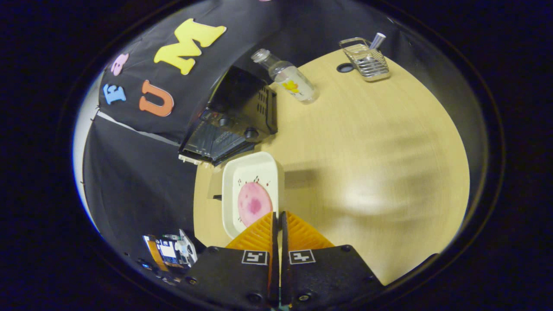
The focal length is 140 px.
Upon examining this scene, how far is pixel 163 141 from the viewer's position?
919 millimetres

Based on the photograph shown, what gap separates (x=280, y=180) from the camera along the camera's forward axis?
149 millimetres

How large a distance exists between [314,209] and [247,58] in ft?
2.15

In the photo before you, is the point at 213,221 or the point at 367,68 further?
the point at 213,221

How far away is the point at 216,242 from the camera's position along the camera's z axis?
474mm

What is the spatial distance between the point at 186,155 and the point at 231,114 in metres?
0.33

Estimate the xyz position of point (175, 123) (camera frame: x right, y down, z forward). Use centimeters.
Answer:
(-75.6, -28.8, 79.3)

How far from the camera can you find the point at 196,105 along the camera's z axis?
0.66m

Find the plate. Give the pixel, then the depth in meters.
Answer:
(229, 190), 0.218 meters

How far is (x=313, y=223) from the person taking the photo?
22.4cm

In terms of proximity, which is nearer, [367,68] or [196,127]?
[367,68]

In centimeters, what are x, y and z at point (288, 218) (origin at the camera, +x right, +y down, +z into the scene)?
(1.0, 6.6, 12.3)

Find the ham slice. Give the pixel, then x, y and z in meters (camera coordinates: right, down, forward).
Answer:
[253, 203], at (-0.032, 0.068, 0.174)

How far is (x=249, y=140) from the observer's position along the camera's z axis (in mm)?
338

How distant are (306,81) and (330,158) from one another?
197 millimetres

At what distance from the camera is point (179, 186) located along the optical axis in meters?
1.09

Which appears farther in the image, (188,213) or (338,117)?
(188,213)

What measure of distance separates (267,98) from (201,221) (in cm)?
80.4

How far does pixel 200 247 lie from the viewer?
2.930 ft
